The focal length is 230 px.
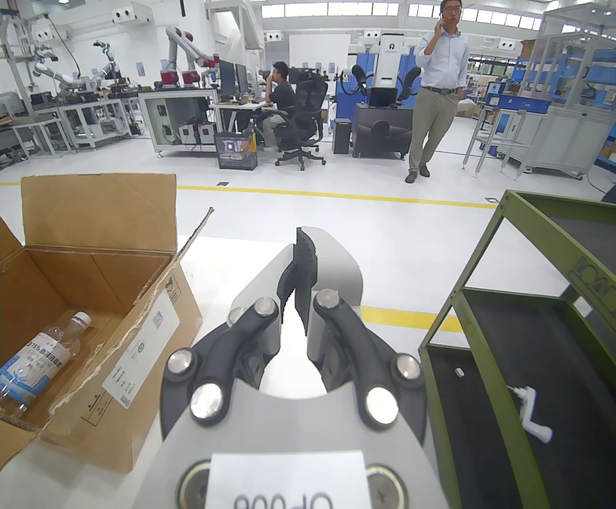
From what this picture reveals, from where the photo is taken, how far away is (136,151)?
11.566 feet

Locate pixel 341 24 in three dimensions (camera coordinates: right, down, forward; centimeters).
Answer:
(101.8, -517.4, 509.5)

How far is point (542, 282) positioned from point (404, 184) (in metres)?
1.513

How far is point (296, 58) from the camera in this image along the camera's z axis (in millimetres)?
5350

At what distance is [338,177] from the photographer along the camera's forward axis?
264.4cm

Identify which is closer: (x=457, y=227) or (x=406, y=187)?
(x=457, y=227)

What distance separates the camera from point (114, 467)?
24.1 centimetres

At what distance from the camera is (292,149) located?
2.865 meters

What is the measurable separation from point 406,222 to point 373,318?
104.6 cm

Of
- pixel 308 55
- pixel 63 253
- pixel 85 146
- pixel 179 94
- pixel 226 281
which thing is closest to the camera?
pixel 63 253

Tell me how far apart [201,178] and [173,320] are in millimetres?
2605

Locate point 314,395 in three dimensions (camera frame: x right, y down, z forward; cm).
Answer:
(2.3, 22.2, 33.7)

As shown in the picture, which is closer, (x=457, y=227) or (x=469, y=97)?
(x=457, y=227)

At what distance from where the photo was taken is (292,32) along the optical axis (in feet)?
17.383

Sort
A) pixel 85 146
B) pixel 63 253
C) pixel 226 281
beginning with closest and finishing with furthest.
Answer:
pixel 63 253, pixel 226 281, pixel 85 146

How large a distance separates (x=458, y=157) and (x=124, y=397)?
432.7 centimetres

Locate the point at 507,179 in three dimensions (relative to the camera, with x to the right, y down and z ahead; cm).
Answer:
(262.5, -83.6, 271.5)

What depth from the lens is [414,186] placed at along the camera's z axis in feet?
8.093

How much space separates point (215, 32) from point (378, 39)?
15.812 ft

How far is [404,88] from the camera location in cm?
286.9

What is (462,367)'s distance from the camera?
0.822 meters

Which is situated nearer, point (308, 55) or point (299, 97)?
point (299, 97)

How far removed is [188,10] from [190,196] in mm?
5861
